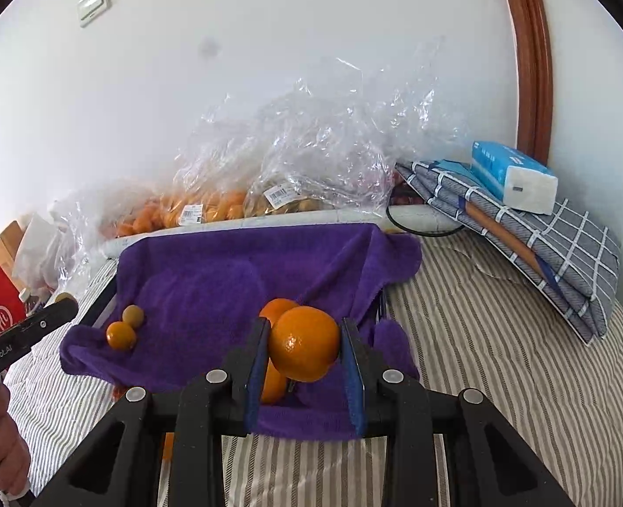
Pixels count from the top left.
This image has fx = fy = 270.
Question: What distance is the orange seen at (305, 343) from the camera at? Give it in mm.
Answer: That's 101 mm.

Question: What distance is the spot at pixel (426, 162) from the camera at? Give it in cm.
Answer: About 29.9 cm.

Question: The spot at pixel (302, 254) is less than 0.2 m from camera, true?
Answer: No

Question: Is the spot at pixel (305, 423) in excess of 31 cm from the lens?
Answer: No

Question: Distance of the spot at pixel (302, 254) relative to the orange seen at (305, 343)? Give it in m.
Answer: Just about 0.202 m.

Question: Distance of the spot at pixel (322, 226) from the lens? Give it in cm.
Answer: That's 29.6 cm.

